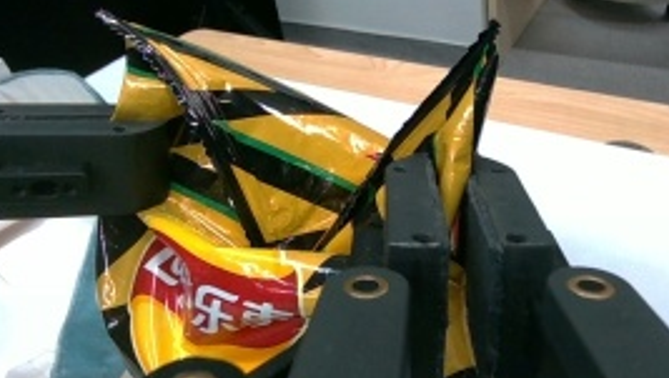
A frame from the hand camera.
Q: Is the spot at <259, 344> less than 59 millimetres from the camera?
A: nope
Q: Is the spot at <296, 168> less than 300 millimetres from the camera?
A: yep
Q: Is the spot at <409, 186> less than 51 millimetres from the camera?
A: nope
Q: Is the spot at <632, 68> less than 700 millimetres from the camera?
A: nope
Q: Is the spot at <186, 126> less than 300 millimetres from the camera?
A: yep
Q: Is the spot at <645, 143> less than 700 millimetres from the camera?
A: yep
